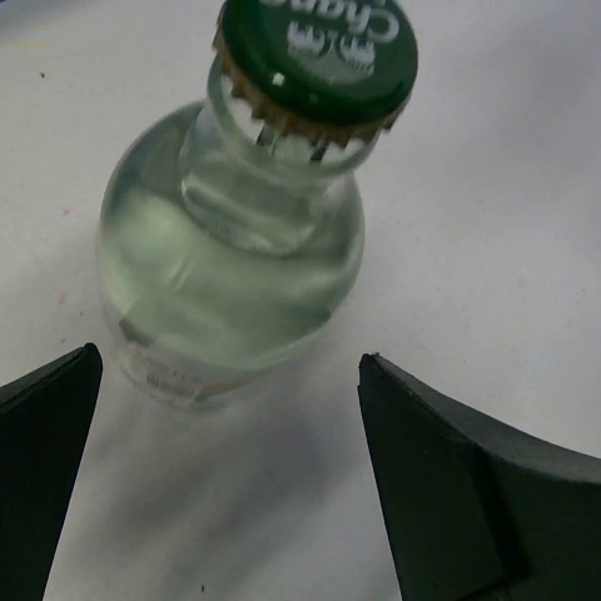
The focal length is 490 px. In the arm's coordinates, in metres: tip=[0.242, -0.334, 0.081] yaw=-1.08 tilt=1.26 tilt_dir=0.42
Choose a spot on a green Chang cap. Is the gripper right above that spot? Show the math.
Green Chang cap: at (322, 68)
Going straight down, the gripper lands at: (197, 398)
Offset right in the picture ≈ -0.010 m (measured parallel to the ground, though from here the point appears right of the landing spot)
Offset up in the picture ≈ 0.010 m
Picture right, in the arm's axes = (cos(yaw), sin(yaw)) = (cos(-1.08), sin(-1.08)) = (0.471, -0.882)
Picture up, in the arm's axes = (-sin(yaw), cos(yaw)) = (0.882, 0.471)
Move = offset right × picture right + offset up × picture up = -0.010 × (0.471, -0.882) + 0.010 × (0.882, 0.471) = (0.004, 0.014) m
New position = tip + move = (0.242, -0.334) + (0.004, 0.014) = (0.246, -0.320) m
Length of the move = √(0.004² + 0.014²) = 0.015 m
Lined up (within 0.02 m)? 0.015 < 0.02, so yes
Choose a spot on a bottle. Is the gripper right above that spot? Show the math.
Bottle: at (194, 207)
Going straight down, the gripper lands at: (197, 398)
Offset right in the picture ≈ -0.020 m
Offset up in the picture ≈ 0.012 m
Picture right, in the arm's axes = (cos(yaw), sin(yaw)) = (cos(-1.08), sin(-1.08)) = (0.471, -0.882)
Picture up, in the arm's axes = (-sin(yaw), cos(yaw)) = (0.882, 0.471)
Move = offset right × picture right + offset up × picture up = -0.020 × (0.471, -0.882) + 0.012 × (0.882, 0.471) = (0.001, 0.023) m
New position = tip + move = (0.242, -0.334) + (0.001, 0.023) = (0.243, -0.311) m
Length of the move = √(0.001² + 0.023²) = 0.023 m
Lined up (within 0.02 m)? 0.023 ≥ 0.02, so no
